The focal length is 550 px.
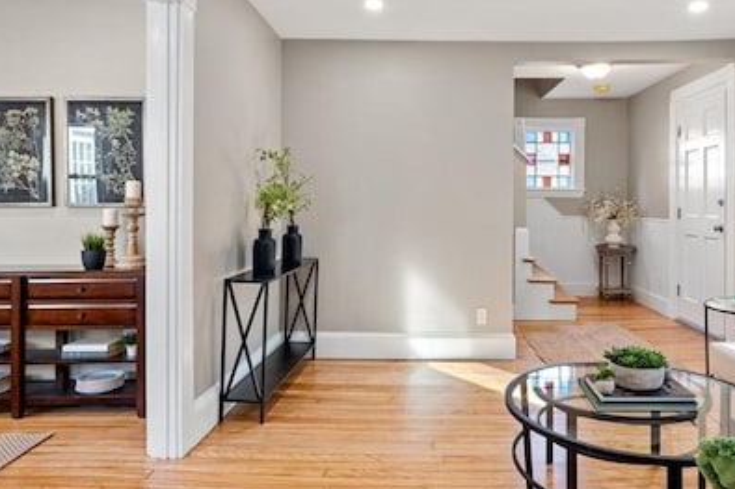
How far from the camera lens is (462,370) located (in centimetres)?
380

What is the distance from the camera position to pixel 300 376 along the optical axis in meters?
3.78

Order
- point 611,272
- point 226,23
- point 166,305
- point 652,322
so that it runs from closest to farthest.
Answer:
point 166,305 → point 226,23 → point 652,322 → point 611,272

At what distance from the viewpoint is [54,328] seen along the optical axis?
3.17 m

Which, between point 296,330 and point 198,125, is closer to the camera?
point 198,125

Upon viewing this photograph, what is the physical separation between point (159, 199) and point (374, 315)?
1.98m

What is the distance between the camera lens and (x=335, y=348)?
4179 mm

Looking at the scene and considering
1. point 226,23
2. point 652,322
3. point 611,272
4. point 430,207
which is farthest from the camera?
point 611,272

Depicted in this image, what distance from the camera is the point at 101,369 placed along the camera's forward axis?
3.50 meters

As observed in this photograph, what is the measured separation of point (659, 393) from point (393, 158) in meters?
2.65

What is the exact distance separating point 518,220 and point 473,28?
2.47 m

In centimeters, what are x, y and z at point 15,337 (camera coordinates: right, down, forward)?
(-182, 48, 319)

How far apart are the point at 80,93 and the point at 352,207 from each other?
5.97ft

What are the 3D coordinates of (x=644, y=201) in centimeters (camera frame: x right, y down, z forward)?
(315, -48, 585)

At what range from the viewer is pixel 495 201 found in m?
3.99

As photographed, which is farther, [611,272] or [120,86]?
[611,272]

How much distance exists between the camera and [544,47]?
3.86m

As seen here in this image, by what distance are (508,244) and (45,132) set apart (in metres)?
3.06

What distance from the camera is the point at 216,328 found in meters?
3.07

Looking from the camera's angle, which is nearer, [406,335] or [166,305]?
[166,305]

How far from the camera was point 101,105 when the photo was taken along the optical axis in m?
3.45

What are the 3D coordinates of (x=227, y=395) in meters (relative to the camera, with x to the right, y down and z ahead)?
(-0.71, 0.78, 3.05)

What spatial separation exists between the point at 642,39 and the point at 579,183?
9.18 feet
